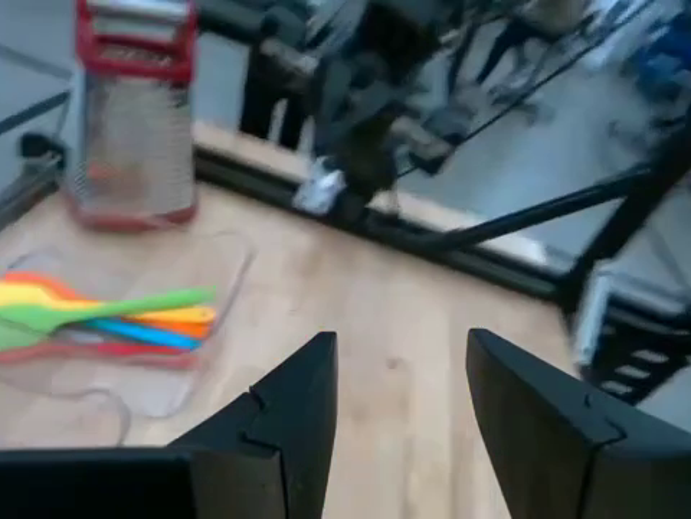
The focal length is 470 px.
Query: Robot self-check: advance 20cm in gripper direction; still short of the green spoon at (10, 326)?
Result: Yes.
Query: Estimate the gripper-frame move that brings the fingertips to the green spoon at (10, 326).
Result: 31.2cm left, then 13.3cm down, then 26.3cm forward.
